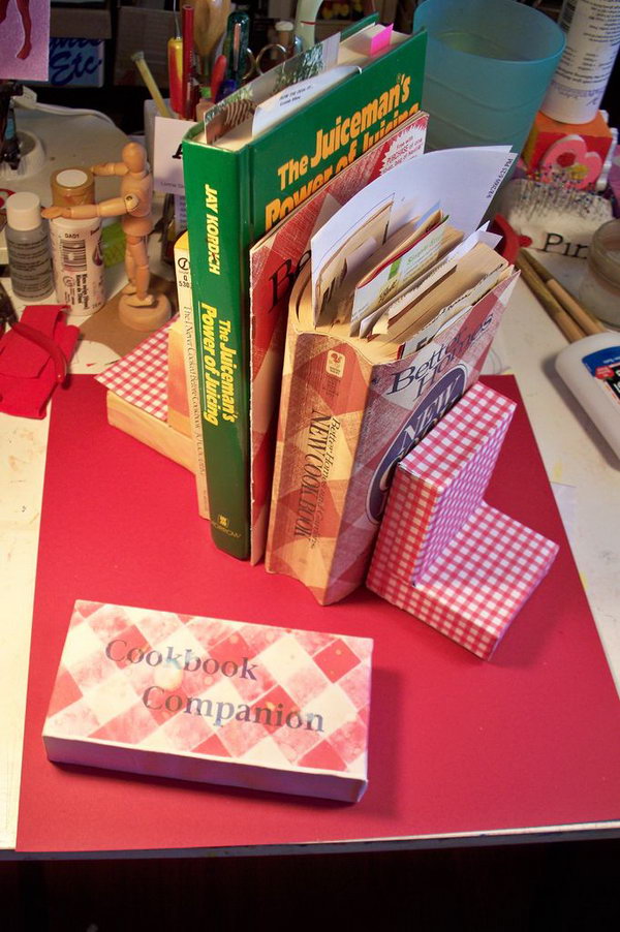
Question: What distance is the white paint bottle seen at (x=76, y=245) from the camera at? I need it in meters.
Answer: 0.956 meters

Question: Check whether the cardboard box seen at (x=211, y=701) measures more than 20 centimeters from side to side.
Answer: no

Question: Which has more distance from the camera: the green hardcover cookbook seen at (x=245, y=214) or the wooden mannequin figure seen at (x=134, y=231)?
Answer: the wooden mannequin figure

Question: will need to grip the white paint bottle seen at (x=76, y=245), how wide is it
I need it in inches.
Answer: 1.3 inches

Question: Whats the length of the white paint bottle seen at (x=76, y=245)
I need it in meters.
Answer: 0.097 meters

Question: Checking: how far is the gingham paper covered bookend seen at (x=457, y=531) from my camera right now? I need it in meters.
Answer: 0.870 meters

